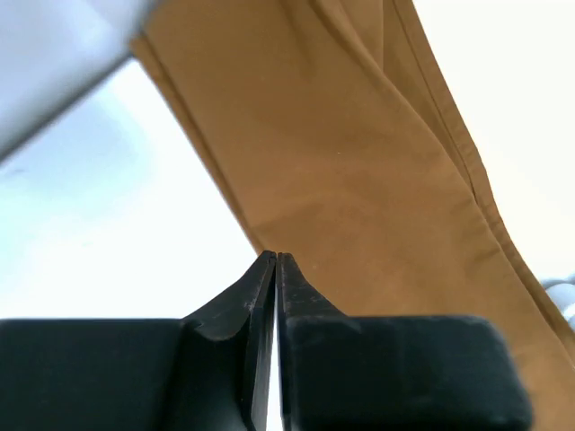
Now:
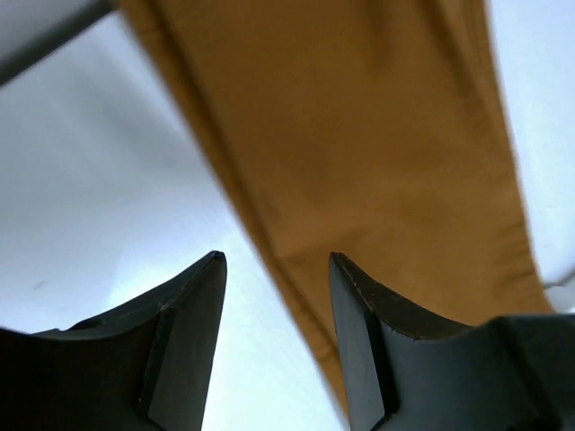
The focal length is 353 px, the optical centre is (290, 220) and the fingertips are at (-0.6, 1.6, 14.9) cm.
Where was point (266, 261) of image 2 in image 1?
[245, 230]
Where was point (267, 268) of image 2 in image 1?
[246, 235]
